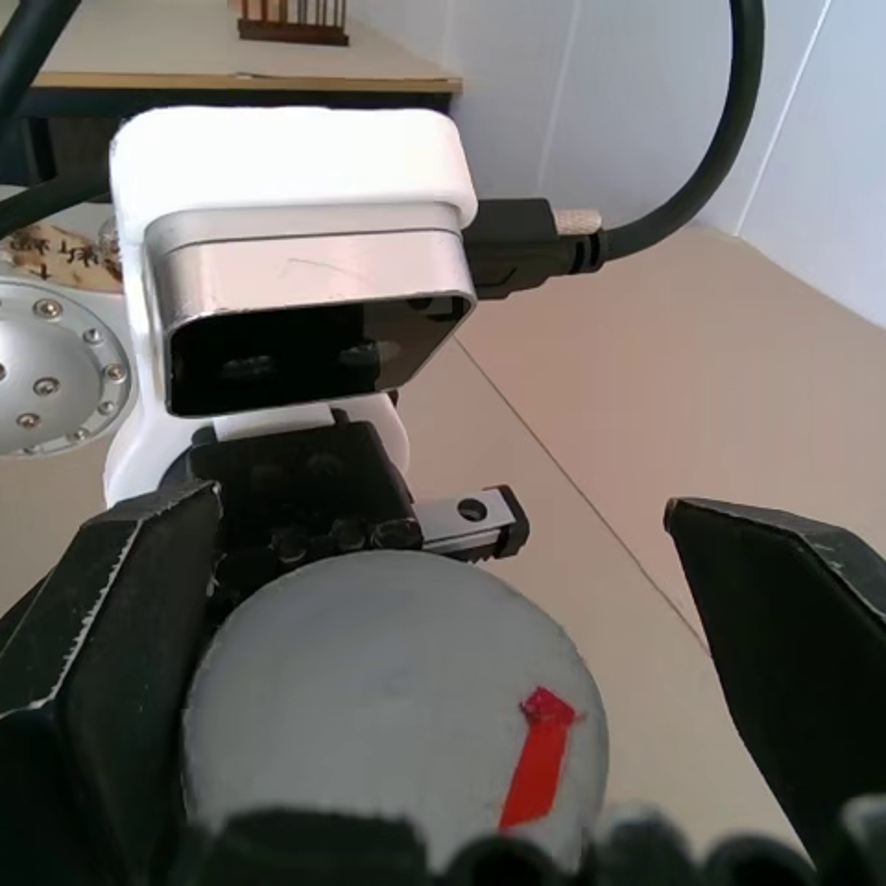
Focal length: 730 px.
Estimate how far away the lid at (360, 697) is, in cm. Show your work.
Physical size ≈ 4.8 cm
Opposite edges: (200, 669), (607, 742)
Size in the image = √((607 - 200)² + (742 - 669)²) = 413 px
Distance = focal length × physical size / size in the image = 730 × 4.8 / 413 = 8.5 cm
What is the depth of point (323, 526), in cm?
13.0
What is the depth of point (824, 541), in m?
0.074
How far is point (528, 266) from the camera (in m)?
0.131
